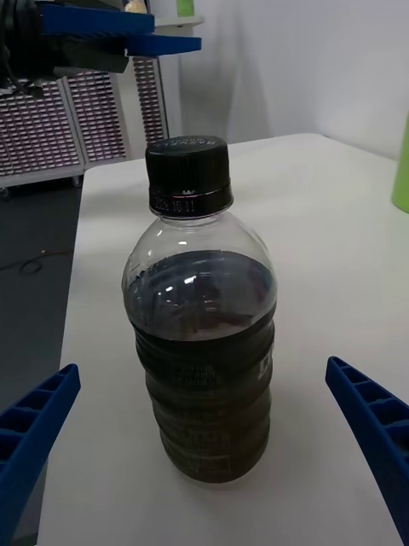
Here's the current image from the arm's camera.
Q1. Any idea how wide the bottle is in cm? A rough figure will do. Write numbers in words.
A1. Six centimetres.

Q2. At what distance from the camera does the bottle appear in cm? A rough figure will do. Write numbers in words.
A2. Twelve centimetres.

